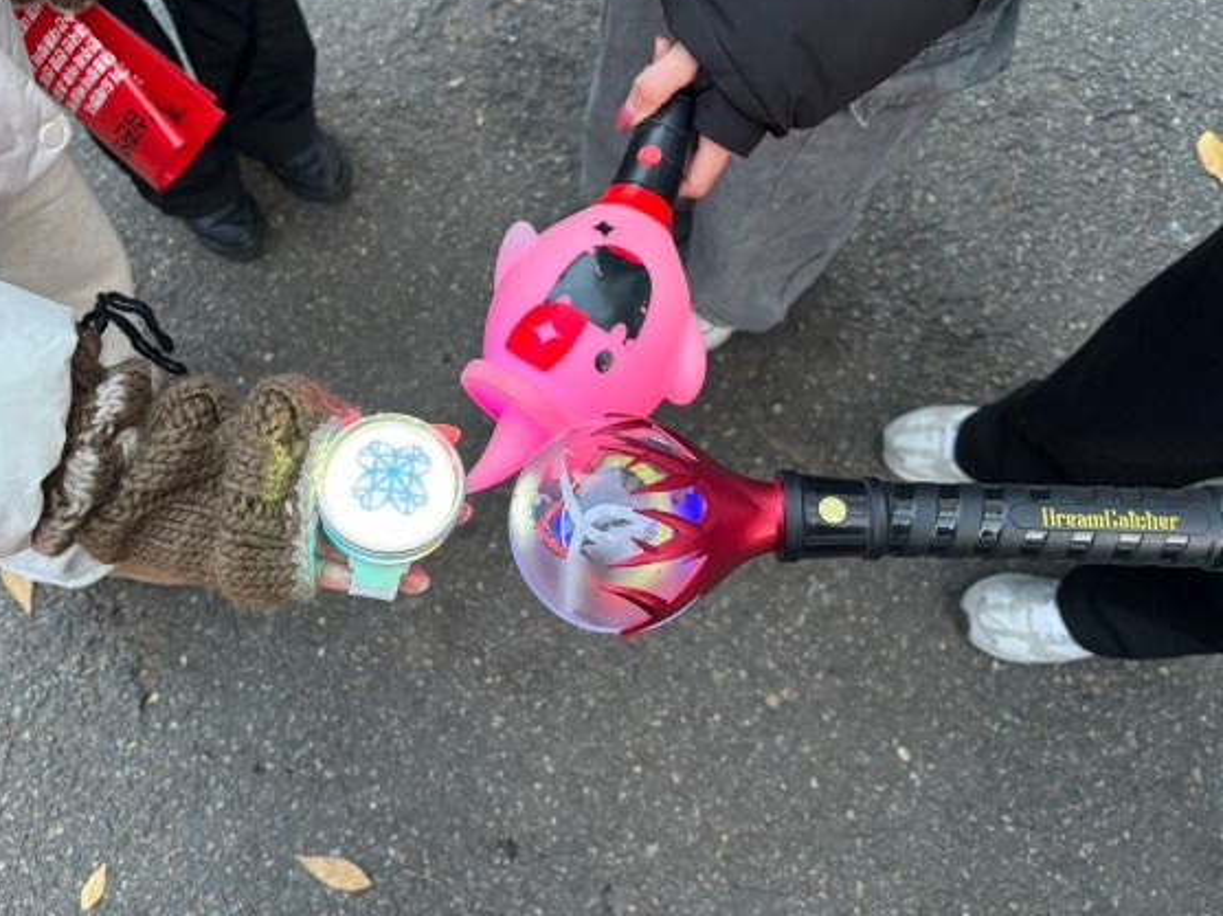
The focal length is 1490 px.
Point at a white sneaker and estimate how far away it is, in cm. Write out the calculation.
Location: (1019, 620)
Opposite edges: (965, 591), (1090, 655)
Size in pixels = √((1090 − 965)² + (655 − 591)²) = 140 px
True size ≈ 11.3 cm
Distance from the camera = focal length × true size ÷ size in pixels = 1490 × 11.3 ÷ 140 = 120.3 cm
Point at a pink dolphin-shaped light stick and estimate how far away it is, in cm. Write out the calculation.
Location: (589, 310)
Opposite edges: (475, 490), (690, 95)
Size in pixels = √((690 − 475)² + (490 − 95)²) = 450 px
True size ≈ 23.6 cm
Distance from the camera = focal length × true size ÷ size in pixels = 1490 × 23.6 ÷ 450 = 78.1 cm
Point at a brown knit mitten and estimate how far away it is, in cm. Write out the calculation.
Location: (189, 479)
Opposite edges: (64, 447), (312, 510)
Size in pixels = √((312 − 64)² + (510 − 447)²) = 256 px
True size ≈ 13.5 cm
Distance from the camera = focal length × true size ÷ size in pixels = 1490 × 13.5 ÷ 256 = 78.6 cm
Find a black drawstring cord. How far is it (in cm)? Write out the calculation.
Location: (130, 330)
Opposite edges: (97, 299), (187, 370)
Size in pixels = √((187 − 97)² + (370 − 299)²) = 115 px
True size ≈ 6.7 cm
Distance from the camera = focal length × true size ÷ size in pixels = 1490 × 6.7 ÷ 115 = 86.8 cm
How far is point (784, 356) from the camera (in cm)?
131.6
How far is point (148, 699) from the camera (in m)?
1.213
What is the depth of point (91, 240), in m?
0.953
